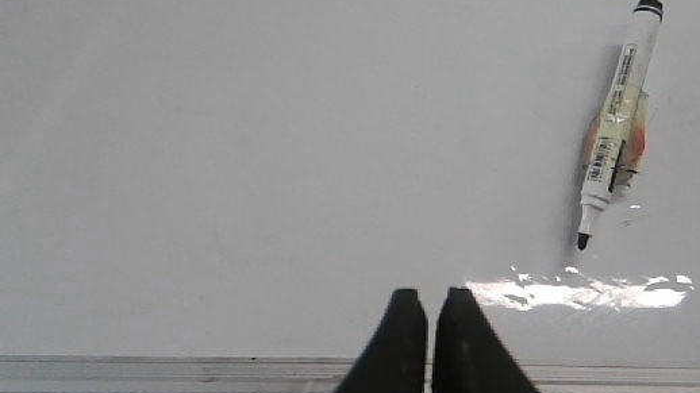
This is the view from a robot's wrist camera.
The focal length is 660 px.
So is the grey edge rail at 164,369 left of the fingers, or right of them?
With respect to the fingers, the grey edge rail at 164,369 is located on the left.

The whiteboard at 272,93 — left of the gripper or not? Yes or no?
yes

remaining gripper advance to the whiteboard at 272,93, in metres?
Projected onto the approach axis, the distance from the fingertips to the whiteboard at 272,93 comes to 0.251m.

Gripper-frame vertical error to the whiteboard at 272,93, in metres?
The TCP, moving up or down in the tool frame to center on the whiteboard at 272,93, needs to go 0.027m down.

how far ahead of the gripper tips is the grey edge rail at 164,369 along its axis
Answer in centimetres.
Depth-wise, along the approach, the grey edge rail at 164,369 lies in front of the fingers by 16.4cm.

